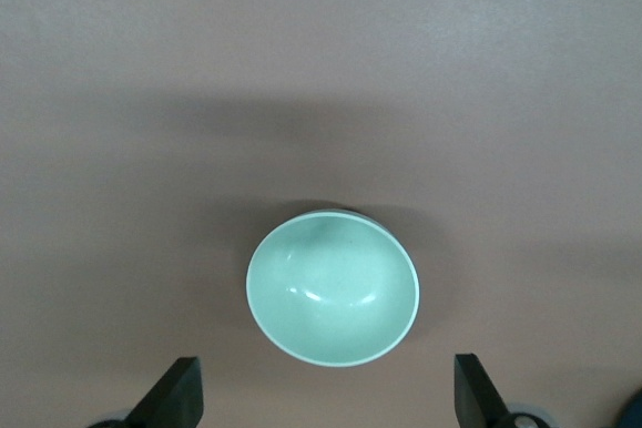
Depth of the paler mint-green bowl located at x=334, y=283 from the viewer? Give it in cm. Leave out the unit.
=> 38.4
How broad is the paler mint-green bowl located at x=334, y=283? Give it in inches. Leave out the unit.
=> 5.3
